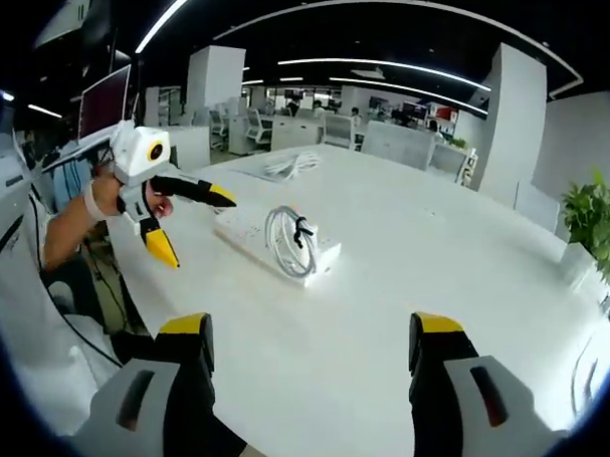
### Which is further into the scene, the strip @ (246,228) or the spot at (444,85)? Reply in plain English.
The spot at (444,85) is the more distant one.

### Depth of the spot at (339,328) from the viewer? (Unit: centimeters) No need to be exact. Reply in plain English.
Around 21 cm.

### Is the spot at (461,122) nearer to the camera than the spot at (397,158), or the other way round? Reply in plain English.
The spot at (397,158), it seems.

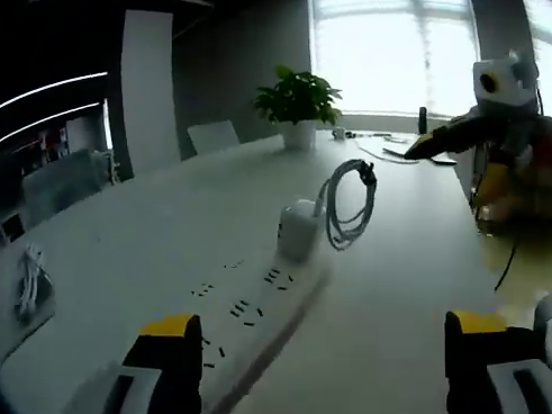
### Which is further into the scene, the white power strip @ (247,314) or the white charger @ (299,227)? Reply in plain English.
The white charger is the more distant one.

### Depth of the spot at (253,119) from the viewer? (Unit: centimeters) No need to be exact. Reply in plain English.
Around 277 cm.

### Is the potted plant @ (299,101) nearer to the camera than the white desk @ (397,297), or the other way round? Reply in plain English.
The white desk, it seems.

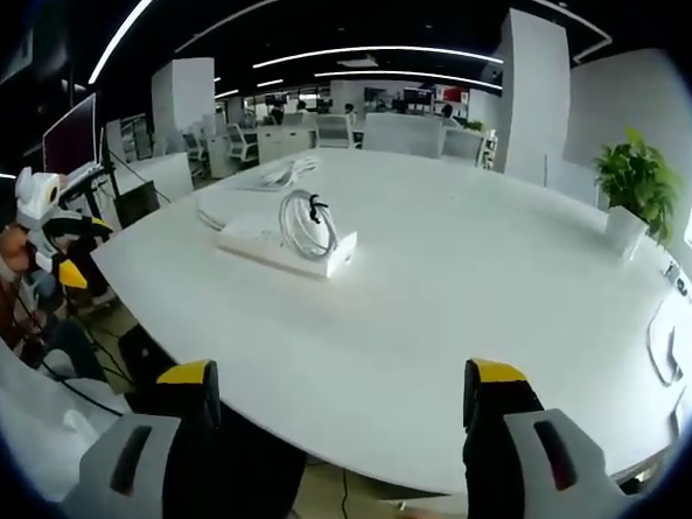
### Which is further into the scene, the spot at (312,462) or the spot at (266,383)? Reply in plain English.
The spot at (266,383) is the more distant one.

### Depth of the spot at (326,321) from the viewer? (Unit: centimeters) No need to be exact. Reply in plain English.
Around 24 cm.

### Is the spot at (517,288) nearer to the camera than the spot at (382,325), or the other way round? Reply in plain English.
The spot at (382,325), it seems.

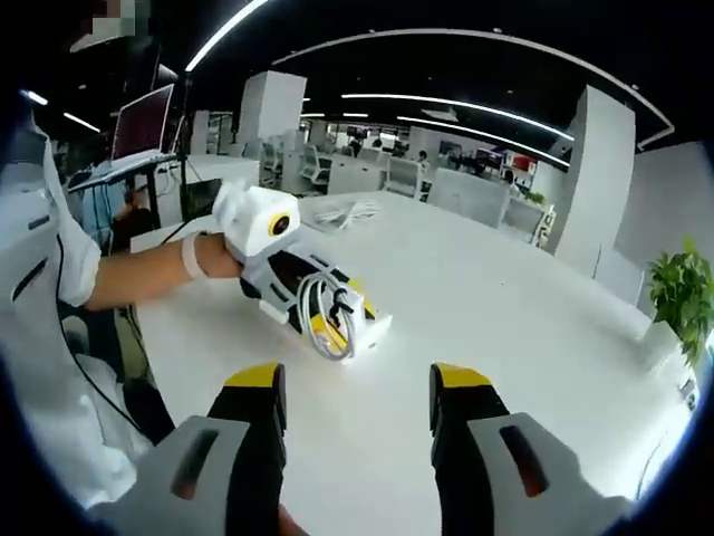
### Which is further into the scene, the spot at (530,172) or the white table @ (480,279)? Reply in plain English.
The spot at (530,172) is the more distant one.

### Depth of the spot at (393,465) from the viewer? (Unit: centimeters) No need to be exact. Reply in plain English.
Around 14 cm.

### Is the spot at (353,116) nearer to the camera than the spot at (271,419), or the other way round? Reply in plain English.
The spot at (271,419), it seems.

